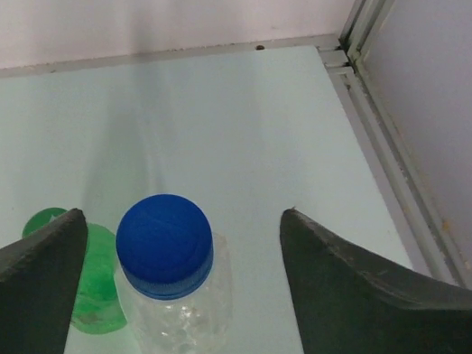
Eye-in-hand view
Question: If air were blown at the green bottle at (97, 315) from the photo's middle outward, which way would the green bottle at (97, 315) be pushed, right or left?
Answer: left

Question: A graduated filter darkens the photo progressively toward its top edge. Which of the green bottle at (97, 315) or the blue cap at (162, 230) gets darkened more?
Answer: the blue cap

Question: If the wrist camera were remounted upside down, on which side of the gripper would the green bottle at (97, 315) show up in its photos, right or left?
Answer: right

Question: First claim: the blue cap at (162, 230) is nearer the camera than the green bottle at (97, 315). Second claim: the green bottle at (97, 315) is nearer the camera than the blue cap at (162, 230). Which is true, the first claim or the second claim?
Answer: the first claim

